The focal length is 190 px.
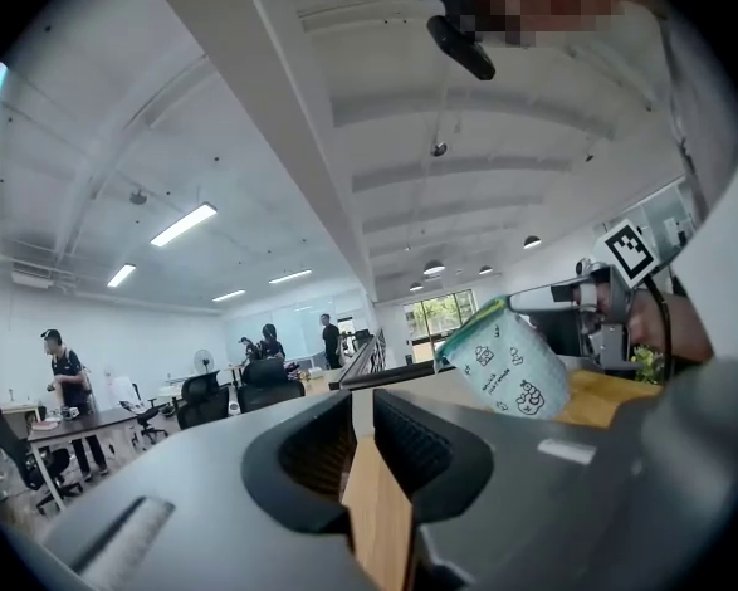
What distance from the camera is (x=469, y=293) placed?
6398 millimetres

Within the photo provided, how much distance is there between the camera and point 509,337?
0.213 m

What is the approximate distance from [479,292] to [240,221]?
24.350 feet

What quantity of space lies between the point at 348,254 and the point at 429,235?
395.0cm

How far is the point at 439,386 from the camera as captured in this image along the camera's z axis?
767mm

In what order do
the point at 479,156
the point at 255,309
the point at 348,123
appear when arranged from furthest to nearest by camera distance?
the point at 255,309
the point at 479,156
the point at 348,123

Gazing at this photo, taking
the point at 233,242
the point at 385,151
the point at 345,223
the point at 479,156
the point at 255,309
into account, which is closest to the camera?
the point at 345,223

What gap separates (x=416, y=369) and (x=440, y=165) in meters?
3.758

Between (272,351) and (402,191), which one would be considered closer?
(272,351)

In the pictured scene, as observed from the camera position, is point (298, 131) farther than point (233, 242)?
No

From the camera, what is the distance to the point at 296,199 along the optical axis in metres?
3.160

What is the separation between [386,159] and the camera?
2778 mm

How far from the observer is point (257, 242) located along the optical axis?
13.223ft

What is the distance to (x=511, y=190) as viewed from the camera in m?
3.807

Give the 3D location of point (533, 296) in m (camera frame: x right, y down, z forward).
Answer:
(0.190, 0.000, 0.179)

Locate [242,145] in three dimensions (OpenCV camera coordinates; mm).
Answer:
(-1600, -1932, 1751)

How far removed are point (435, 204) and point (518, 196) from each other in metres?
2.577

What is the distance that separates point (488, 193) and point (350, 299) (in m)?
4.779

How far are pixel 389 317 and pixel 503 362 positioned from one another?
6.233 metres

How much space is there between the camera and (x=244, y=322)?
17.959 feet

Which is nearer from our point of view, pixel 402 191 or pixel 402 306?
pixel 402 191

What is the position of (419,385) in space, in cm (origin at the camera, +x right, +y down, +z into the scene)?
(22.5, 39.9, 77.7)

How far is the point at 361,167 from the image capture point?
287.0 centimetres
